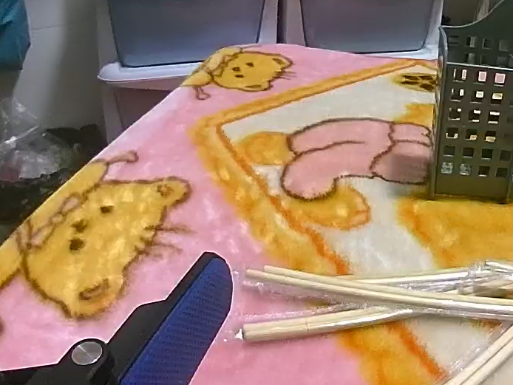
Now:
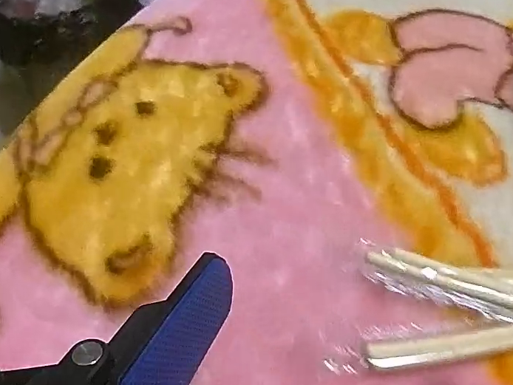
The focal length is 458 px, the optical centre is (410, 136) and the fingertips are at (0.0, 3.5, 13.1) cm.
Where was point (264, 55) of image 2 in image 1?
[190, 169]
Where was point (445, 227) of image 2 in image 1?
[313, 258]
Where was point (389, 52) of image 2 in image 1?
[284, 155]
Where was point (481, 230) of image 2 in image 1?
[342, 257]
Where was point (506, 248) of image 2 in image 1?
[362, 266]
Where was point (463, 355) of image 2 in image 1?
[319, 329]
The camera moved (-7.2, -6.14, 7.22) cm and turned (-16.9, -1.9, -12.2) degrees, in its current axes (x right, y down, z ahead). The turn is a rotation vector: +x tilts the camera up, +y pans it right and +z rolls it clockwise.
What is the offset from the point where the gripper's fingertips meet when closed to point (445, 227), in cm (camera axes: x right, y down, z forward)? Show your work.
Match in image 1: (313, 258)
Lens distortion: small
Corrected for the turn = (313, 258) rotated by (16.9, 1.9, 12.2) degrees = (323, 100)
Disparity in y = 100 - 227 = -127 px
Pixels from centre = 100 - 136 = -36 px
Depth = (focal length * move down - pixels from centre * move ahead) / disparity = (458 * (-6.14) - (-36) * 7.22) / (-127) = (-2812.12 - (-259.92)) / (-127) = -2552.2 / (-127) = 20.1 cm
Right of the camera = (x - centre x) * depth / focal length = (445 - 410) * 20.1 / 458 = 1.5 cm
Down from the camera = (y - centre y) * depth / focal length = (227 - 136) * 20.1 / 458 = 4.0 cm
Offset = (right, down, depth) - fingertips = (1.5, 4.0, 20.1) - (0.0, 3.5, 13.1) = (1.5, 0.5, 7.0) cm
Between the fingers? no
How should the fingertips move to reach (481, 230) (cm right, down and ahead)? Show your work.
Match in image 1: (342, 257)
Lens distortion: small
Corrected for the turn = (342, 257) rotated by (16.9, 1.9, 12.2) degrees = (350, 105)
Disparity in x = 350 - 481 = -131 px
Pixels from centre = 350 - 410 = -60 px
Depth = (focal length * move right - pixels from centre * move ahead) / disparity = (458 * (-7.2) - (-60) * 7.22) / (-131) = (-3297.6 - (-433.2)) / (-131) = -2864.4 / (-131) = 21.9 cm
Right of the camera = (x - centre x) * depth / focal length = (481 - 410) * 21.9 / 458 = 3.4 cm
Down from the camera = (y - centre y) * depth / focal length = (230 - 136) * 21.9 / 458 = 4.5 cm
Offset = (right, down, depth) - fingertips = (3.4, 4.5, 21.9) - (0.0, 3.5, 13.1) = (3.4, 1.0, 8.8) cm
Between the fingers? no
